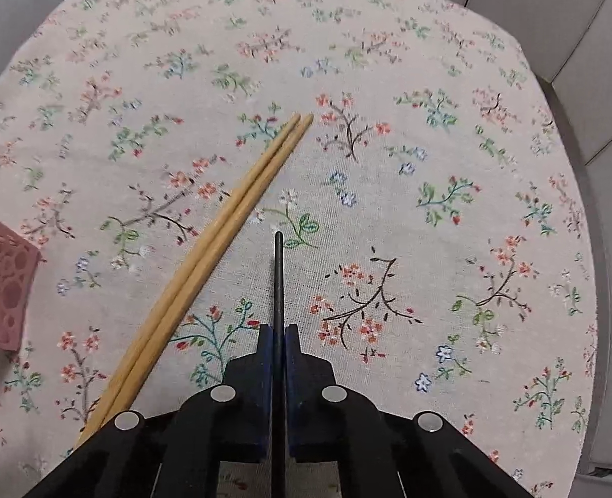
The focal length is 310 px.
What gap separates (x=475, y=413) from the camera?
0.126m

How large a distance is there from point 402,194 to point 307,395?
0.412 feet

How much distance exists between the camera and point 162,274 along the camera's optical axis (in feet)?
0.460

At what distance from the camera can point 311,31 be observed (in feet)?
0.719

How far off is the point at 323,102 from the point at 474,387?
19.2 centimetres

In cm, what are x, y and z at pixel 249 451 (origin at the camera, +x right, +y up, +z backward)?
(-1.3, -5.0, -6.3)

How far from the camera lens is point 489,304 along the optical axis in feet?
0.485

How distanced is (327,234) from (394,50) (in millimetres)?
189

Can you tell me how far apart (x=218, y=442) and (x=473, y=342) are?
0.439 feet

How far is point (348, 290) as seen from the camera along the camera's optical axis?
0.477ft

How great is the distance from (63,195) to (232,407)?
0.576ft

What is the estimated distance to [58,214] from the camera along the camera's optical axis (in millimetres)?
146

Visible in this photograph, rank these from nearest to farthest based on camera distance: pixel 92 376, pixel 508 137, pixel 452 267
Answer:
pixel 92 376, pixel 452 267, pixel 508 137

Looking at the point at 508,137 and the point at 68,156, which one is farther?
the point at 508,137

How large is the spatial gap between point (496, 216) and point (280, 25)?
232 mm

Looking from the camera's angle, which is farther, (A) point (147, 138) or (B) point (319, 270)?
(A) point (147, 138)

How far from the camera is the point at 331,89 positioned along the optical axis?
0.193 meters

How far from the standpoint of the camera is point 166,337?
127 mm

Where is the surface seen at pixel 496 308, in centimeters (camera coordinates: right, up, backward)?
(10.8, -3.2, -14.7)

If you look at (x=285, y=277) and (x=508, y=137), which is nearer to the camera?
(x=285, y=277)

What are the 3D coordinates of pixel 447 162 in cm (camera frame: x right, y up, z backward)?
(9.3, 5.6, -18.0)

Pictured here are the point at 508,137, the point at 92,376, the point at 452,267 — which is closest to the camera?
the point at 92,376

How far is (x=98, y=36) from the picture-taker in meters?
0.210
